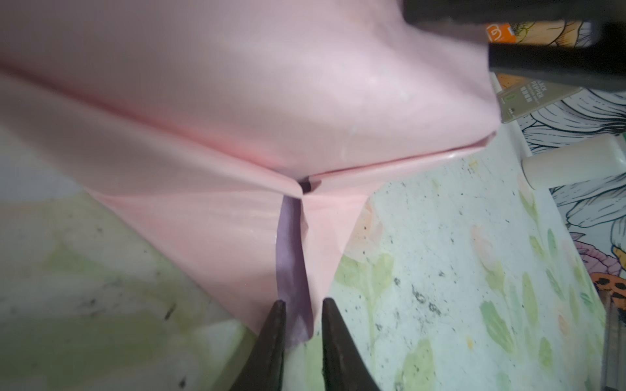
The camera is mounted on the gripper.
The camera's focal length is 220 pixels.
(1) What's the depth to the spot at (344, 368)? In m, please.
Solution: 0.061 meters
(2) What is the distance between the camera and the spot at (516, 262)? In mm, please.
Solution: 237 millimeters
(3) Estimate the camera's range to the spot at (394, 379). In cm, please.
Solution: 12.1 centimeters
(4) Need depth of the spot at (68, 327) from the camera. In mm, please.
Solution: 68 millimeters
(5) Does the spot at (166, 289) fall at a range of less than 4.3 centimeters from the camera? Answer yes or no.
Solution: no
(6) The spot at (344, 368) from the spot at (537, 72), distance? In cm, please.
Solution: 12.5 centimeters
